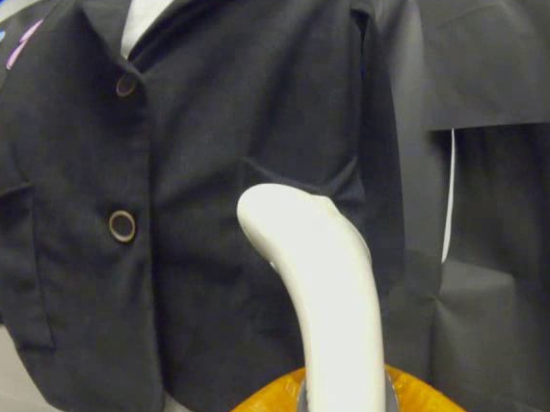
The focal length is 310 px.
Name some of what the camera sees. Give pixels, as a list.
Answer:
- hanging dark jacket (189, 165)

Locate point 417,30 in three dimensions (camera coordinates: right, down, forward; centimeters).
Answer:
(37.8, -64.7, 73.3)

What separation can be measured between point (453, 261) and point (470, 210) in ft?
0.55

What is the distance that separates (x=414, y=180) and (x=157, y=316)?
0.71m

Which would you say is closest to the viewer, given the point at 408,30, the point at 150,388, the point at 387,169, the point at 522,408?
the point at 150,388

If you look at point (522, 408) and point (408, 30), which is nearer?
point (522, 408)

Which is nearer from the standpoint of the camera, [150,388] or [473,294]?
[150,388]

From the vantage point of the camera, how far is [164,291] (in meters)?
0.22

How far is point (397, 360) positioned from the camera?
0.70 metres

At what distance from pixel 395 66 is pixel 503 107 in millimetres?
403

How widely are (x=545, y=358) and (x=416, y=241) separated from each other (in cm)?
48.4

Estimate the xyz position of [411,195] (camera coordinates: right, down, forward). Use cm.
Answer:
(34.3, -3.6, 73.6)

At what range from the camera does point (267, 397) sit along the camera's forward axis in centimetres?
10.1

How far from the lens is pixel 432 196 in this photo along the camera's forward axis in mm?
725

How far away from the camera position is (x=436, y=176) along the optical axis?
0.72m

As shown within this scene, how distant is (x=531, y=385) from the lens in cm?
41.5

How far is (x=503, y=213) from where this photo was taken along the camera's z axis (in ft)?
1.88

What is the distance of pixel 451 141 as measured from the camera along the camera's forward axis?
2.352ft
